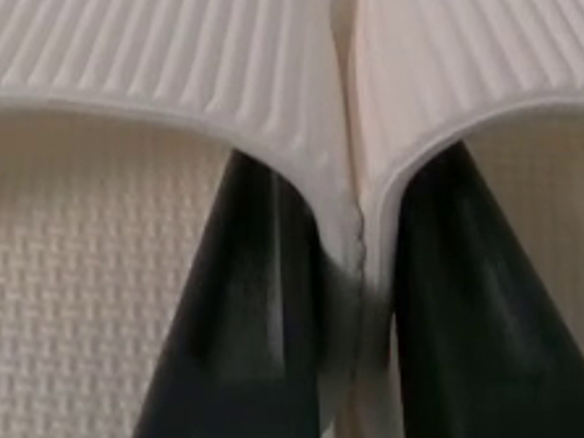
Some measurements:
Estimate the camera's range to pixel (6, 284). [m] 0.193
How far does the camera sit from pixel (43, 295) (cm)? 19.5
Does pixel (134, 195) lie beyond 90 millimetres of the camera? Yes.
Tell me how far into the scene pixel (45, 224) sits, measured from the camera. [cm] 19.9
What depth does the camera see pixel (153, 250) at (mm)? 198
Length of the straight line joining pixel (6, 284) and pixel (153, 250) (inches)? 1.3
